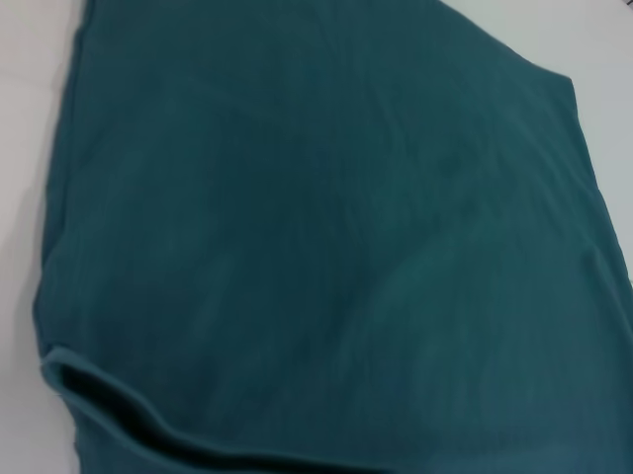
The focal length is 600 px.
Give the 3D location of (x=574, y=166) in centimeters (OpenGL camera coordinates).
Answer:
(26.8, 7.6, -61.7)

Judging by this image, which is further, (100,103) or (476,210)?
(476,210)

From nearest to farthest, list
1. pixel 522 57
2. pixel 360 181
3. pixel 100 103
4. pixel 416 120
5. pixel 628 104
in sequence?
pixel 100 103
pixel 360 181
pixel 416 120
pixel 522 57
pixel 628 104

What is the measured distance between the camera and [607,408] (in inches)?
18.25

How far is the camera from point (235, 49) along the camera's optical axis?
1.319 ft

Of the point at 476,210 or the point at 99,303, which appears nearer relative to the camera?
the point at 99,303

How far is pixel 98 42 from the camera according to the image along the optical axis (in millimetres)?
339

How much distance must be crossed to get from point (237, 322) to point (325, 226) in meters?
0.10

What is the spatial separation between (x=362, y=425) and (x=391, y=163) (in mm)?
202

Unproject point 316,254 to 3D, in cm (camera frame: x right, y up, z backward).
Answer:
(0.4, -0.8, -36.1)

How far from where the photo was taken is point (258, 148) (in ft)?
1.23

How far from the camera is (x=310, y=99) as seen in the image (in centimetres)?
42.5

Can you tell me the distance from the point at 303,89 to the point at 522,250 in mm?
224

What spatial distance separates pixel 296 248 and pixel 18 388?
0.543 ft

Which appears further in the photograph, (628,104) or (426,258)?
(628,104)

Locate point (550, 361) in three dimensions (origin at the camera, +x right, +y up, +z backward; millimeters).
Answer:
(178, -89, -449)

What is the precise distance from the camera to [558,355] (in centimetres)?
45.8

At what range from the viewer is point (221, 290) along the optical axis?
31.1cm

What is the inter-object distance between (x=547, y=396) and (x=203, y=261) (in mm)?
270

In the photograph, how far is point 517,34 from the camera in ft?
2.28

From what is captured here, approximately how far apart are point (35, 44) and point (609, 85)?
0.73 m

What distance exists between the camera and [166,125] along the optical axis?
0.34 metres

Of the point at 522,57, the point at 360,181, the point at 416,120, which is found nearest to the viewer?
the point at 360,181
